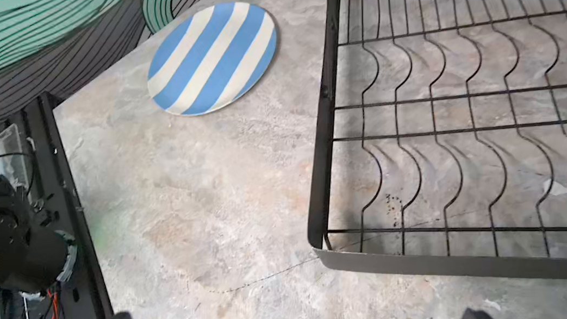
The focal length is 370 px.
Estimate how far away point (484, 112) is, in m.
0.362
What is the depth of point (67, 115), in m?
0.566
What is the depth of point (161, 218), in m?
0.420
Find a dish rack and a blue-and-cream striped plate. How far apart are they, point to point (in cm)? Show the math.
Dish rack: pixel (522, 146), depth ≈ 33.5 cm
Blue-and-cream striped plate: pixel (214, 55), depth ≈ 53.7 cm
Offset across the image ≈ 34.3 cm
Depth offset = 53.7 − 33.5 = 20.2 cm
Total distance = √(offset across the image² + depth offset²) = √(34.3² + 20.2²) = 39.8 cm
